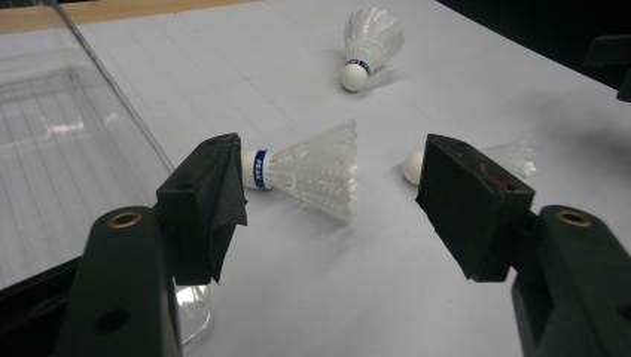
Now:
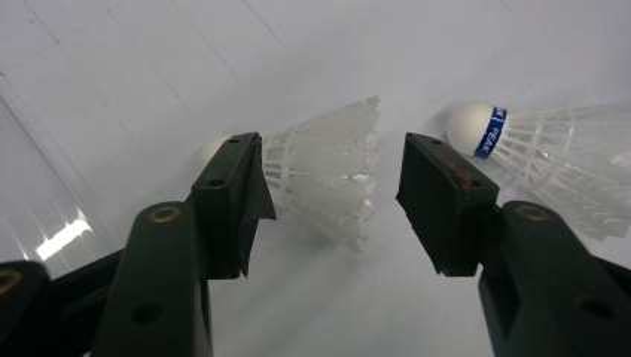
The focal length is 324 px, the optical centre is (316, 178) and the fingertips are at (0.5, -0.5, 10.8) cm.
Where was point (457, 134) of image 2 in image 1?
[410, 172]
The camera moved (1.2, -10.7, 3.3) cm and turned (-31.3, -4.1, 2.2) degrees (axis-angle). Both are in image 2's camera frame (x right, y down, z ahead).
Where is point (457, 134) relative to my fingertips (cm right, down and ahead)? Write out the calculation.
Same point in image 1: (410, 172)
Lens distortion: small
Corrected for the turn = (410, 172) rotated by (31.3, 4.1, -2.2) degrees = (453, -36)
Disparity in y = -36 - 134 = -170 px
Pixels from centre = -36 - 178 = -214 px
Depth = (focal length * move down - pixels from centre * move ahead) / disparity = (324 * (-10.7) - (-214) * 3.3) / (-170) = (-3466.8 - (-706.2)) / (-170) = -2760.6 / (-170) = 16.2 cm
Right of the camera = (x - centre x) * depth / focal length = (457 - 316) * 16.2 / 324 = 7.0 cm
Down from the camera = (y - centre y) * depth / focal length = (134 - 178) * 16.2 / 324 = -2.2 cm
Offset = (right, down, depth) - fingertips = (7.0, -2.2, 16.2) - (0.5, -0.5, 10.8) = (6.5, -1.7, 5.4) cm
Between the fingers? no
